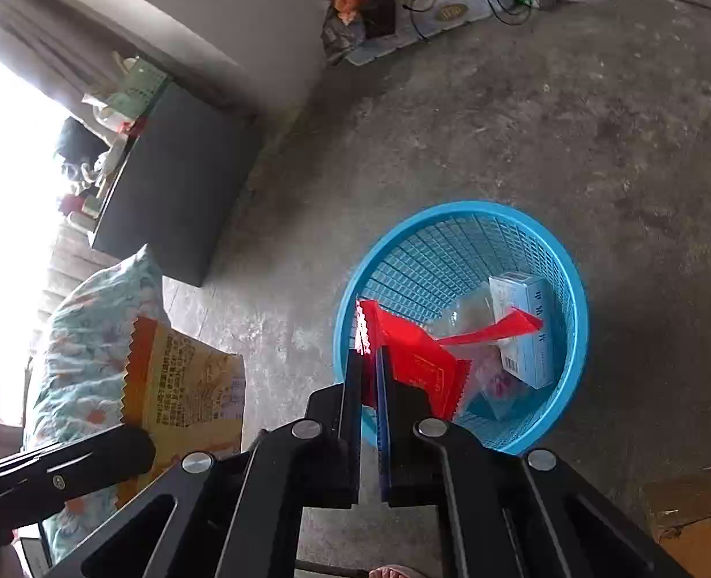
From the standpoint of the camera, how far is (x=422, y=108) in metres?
0.706

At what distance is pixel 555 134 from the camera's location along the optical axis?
493 millimetres

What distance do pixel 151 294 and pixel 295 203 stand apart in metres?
0.477

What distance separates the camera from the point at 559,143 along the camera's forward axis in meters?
0.485

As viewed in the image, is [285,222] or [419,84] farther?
[285,222]

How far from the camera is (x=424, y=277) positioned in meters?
0.414

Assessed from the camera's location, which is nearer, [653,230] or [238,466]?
[238,466]

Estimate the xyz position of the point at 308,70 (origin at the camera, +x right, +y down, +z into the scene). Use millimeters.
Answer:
(-165, -735, 1026)

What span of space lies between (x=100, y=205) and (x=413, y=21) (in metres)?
1.062

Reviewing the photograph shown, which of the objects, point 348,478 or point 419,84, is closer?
point 348,478

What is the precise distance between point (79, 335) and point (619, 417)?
2.412 feet

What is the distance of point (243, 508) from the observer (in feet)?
0.184

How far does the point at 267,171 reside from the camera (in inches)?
41.39

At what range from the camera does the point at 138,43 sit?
81.7cm

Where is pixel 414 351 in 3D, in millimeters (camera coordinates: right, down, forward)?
(24, 25, 139)

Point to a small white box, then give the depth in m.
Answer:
(526, 360), 0.354 m

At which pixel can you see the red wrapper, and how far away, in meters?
[415,355], 0.139 meters

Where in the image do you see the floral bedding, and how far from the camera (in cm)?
(88,320), 42.1 cm

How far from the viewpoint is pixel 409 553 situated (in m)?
0.457

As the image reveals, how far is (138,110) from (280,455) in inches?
46.70
